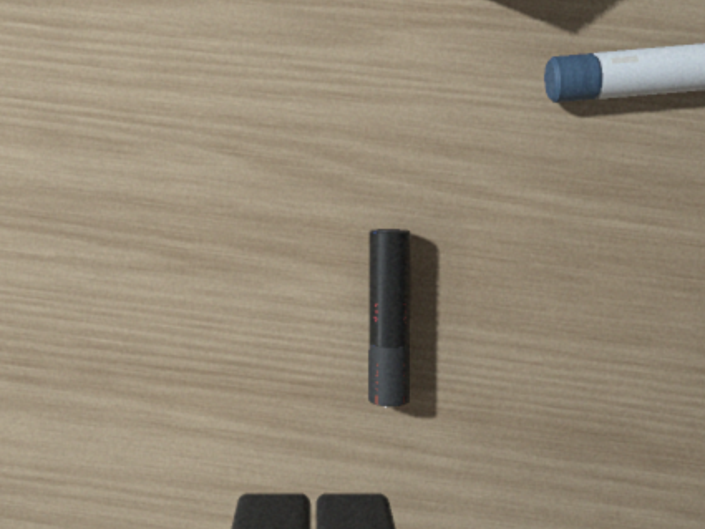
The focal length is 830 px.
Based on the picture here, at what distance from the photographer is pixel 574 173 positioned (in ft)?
0.714

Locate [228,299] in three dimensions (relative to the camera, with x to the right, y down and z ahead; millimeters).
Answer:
(-33, 9, 217)

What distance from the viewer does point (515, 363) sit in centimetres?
22.2

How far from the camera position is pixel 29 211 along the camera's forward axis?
0.213m

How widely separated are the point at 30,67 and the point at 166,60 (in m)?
0.036

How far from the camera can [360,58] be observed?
21.2 cm

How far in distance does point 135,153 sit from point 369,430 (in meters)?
0.095

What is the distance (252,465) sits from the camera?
22.2cm

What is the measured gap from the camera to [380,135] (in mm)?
214

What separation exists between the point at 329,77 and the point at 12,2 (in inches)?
3.33

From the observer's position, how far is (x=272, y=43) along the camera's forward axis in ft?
0.691

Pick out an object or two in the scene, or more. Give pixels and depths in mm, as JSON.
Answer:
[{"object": "marker", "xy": [685, 68], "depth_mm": 204}, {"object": "battery", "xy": [388, 317], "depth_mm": 209}]

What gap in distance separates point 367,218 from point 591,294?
6.1cm

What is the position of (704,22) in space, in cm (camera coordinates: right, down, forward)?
(8.9, -6.2, 21.5)

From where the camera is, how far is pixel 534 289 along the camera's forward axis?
22.0cm
